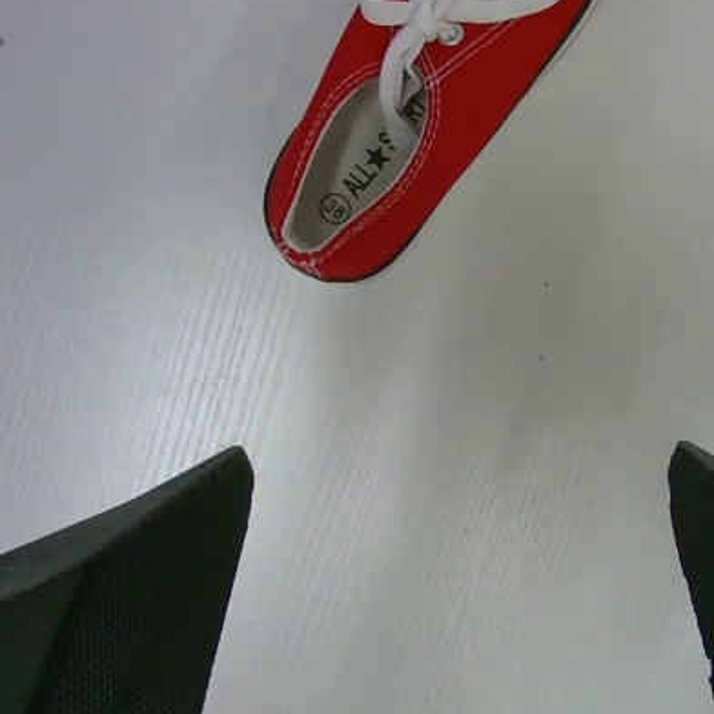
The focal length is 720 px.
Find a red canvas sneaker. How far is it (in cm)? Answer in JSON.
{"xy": [465, 13], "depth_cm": 26.1}
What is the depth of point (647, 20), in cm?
33.0
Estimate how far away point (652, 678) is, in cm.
36.8
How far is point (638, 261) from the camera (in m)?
0.342
